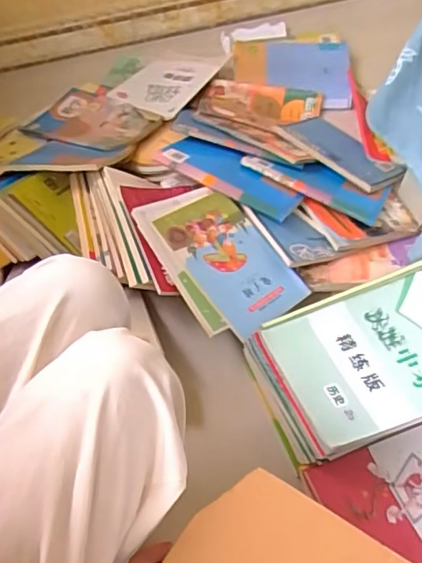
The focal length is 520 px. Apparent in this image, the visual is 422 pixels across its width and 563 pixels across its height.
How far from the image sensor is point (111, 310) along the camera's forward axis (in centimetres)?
47.1

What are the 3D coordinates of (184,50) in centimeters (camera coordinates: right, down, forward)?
(-7.6, -56.0, 143.8)

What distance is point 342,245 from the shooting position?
0.955 metres

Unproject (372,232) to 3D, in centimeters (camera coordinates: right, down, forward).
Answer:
(29.0, -7.8, 101.4)

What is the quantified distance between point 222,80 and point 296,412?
86.5cm

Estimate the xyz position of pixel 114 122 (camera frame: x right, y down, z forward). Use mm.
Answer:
(-220, -339, 1221)

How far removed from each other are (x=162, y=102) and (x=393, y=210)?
573 millimetres

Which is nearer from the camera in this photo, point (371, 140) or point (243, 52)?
point (371, 140)

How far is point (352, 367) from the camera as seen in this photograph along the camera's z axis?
0.717 meters

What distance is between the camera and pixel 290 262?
2.931ft

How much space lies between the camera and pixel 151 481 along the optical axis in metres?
0.408

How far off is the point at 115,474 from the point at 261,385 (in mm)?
468

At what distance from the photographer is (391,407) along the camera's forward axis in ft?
2.225

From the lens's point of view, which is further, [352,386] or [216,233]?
[216,233]

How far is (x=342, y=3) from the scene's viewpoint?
1577mm

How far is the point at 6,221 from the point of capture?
2.945ft

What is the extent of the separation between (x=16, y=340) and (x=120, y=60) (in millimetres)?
1206

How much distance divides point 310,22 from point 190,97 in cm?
56.5

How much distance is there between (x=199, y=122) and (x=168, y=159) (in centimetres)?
20.8

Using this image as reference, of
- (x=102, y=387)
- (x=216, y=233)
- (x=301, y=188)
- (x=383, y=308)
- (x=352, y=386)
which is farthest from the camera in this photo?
(x=301, y=188)

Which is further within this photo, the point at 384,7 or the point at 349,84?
the point at 384,7

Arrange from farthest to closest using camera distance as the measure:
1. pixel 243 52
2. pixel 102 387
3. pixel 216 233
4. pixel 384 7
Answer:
1. pixel 384 7
2. pixel 243 52
3. pixel 216 233
4. pixel 102 387

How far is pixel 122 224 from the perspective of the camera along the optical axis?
882 mm
